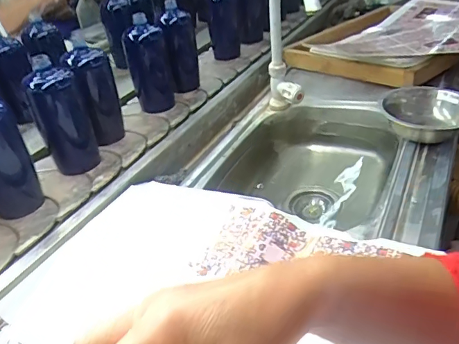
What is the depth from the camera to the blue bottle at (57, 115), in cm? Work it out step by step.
Opposite edges: (37, 55), (81, 174)
Physical size parallel to the image plane ≈ 21.1 cm
Apparent size = √((81 − 37)² + (174 − 55)²) = 127 px
Focal length ≈ 440 px
Depth = focal length × physical size ÷ apparent size = 440 × 21.1 ÷ 127 = 73.1 cm
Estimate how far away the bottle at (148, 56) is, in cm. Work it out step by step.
Opposite edges: (137, 12), (158, 112)
Physical size parallel to the image plane ≈ 21.9 cm
Apparent size = √((158 − 137)² + (112 − 12)²) = 102 px
Depth = focal length × physical size ÷ apparent size = 440 × 21.9 ÷ 102 = 94.5 cm
